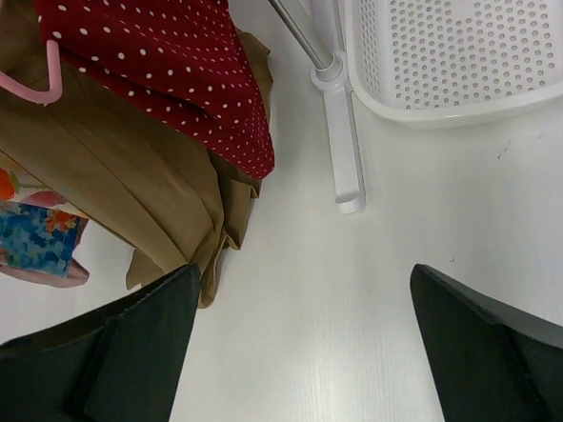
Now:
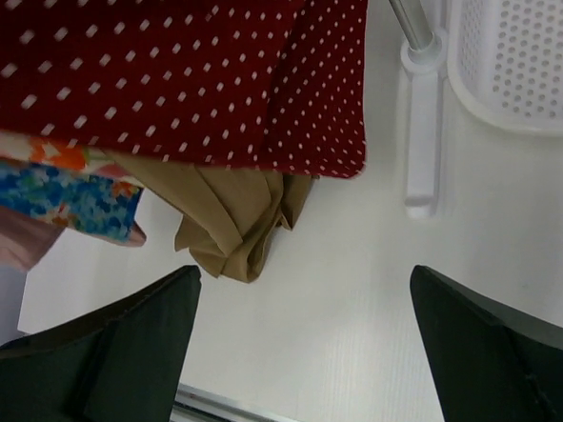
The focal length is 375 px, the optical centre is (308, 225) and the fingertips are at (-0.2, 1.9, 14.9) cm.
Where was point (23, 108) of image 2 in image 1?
out of view
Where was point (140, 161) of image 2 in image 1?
[73, 187]
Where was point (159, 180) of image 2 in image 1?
[95, 205]
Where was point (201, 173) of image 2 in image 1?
[136, 197]
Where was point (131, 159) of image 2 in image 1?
[64, 185]
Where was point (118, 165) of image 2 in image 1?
[52, 192]
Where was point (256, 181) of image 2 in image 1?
[195, 204]
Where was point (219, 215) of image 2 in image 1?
[162, 240]
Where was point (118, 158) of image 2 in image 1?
[51, 183]
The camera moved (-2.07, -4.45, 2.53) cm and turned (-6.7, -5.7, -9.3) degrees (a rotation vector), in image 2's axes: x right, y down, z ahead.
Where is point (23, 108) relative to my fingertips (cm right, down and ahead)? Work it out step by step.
Same point in image 1: out of view, so can't triangulate
Depth ≈ 14.6 cm
Right of the camera ≈ -11.3 cm
Down from the camera ≈ -4.6 cm
From the fingertips = (right, down, depth) − fingertips = (-11.3, -4.6, 14.6) − (-0.2, 1.9, 14.9) = (-11.1, -6.5, -0.3) cm
Between the fingers? no
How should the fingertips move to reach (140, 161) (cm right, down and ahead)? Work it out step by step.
Same point in image 1: (73, 187)
Lens distortion: small
Corrected for the turn = (73, 187) rotated by (6.7, 5.7, 9.3) degrees = (129, 112)
Shift in y = 112 − 161 = -49 px
Pixels from centre = 112 − 225 = -113 px
Depth = (focal length × move down − pixels from centre × move ahead) / shift = (375 × (-4.45) − (-113) × 2.53) / (-49) = (-1668.75 − (-285.89)) / (-49) = -1382.86 / (-49) = 28.2 cm
Right of the camera ≈ -12.8 cm
Down from the camera ≈ -4.8 cm
From the fingertips = (right, down, depth) − fingertips = (-12.8, -4.8, 28.2) − (-0.2, 1.9, 14.9) = (-12.6, -6.7, 13.3) cm
Between the fingers? no
